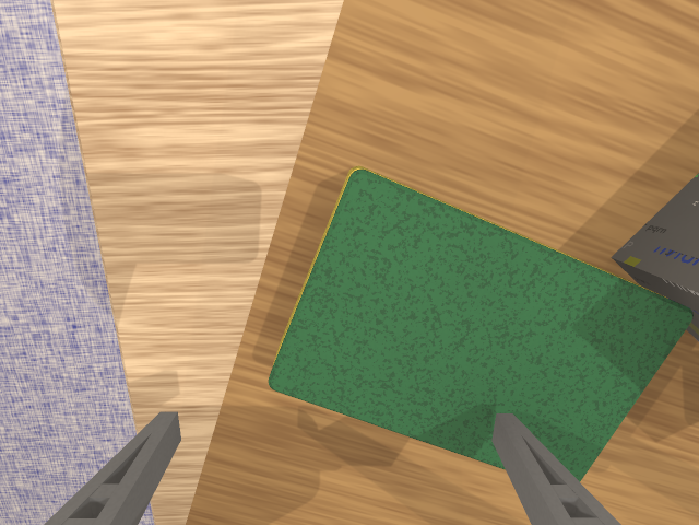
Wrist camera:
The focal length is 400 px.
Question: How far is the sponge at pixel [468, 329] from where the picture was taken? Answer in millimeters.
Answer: 108 millimeters.

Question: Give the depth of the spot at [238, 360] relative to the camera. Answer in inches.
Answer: Somewhere near 5.4 inches.

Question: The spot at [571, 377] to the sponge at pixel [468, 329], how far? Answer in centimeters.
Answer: I get 3.4 centimeters.

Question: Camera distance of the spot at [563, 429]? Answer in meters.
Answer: It's about 0.117 meters away.

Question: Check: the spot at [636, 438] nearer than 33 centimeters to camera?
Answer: yes

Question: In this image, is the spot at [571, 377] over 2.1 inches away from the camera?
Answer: yes

